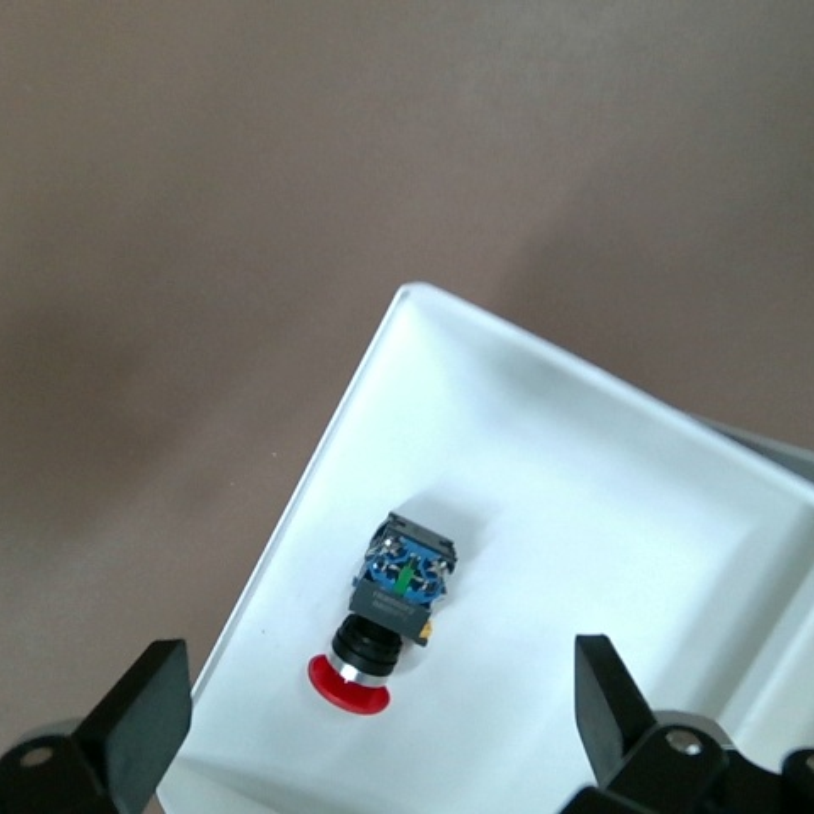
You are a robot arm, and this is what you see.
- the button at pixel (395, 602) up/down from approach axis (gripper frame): Down by 0.03 meters.
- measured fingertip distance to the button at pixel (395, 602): 0.11 meters.
